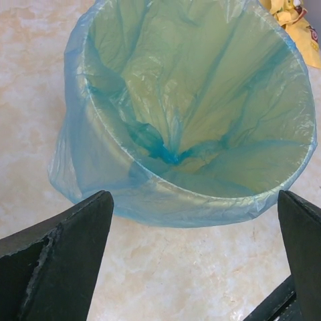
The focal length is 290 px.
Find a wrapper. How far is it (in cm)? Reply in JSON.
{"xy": [297, 27], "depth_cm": 73.3}
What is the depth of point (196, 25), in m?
0.341
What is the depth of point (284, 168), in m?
0.277
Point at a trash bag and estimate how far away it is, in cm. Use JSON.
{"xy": [86, 167], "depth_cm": 26.6}
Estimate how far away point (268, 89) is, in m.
0.338
